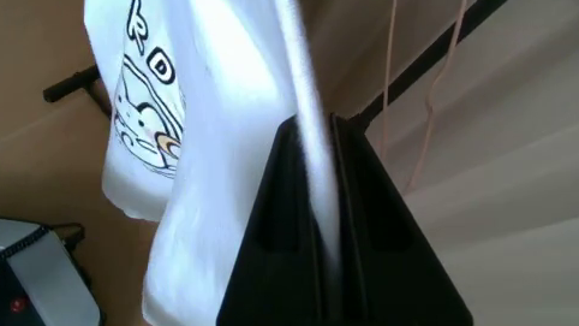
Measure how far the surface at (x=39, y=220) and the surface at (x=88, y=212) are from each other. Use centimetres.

About 12.5cm

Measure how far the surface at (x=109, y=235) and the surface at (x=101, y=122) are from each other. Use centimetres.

About 36.5cm

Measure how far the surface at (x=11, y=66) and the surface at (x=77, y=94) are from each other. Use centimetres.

About 20.5cm

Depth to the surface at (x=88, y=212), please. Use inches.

About 45.0in

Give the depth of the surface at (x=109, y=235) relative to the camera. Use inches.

About 45.2in

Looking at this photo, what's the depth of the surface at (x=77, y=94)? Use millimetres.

About 1238mm

